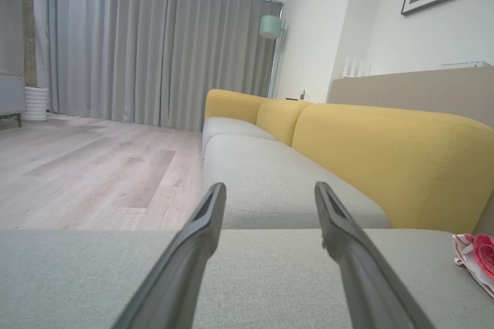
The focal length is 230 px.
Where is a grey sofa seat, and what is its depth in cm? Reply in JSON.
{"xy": [269, 177], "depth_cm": 76.3}
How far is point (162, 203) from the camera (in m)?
1.196
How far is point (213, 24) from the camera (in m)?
3.125
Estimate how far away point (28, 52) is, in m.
2.175
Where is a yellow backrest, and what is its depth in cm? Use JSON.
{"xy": [418, 158], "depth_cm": 70.6}
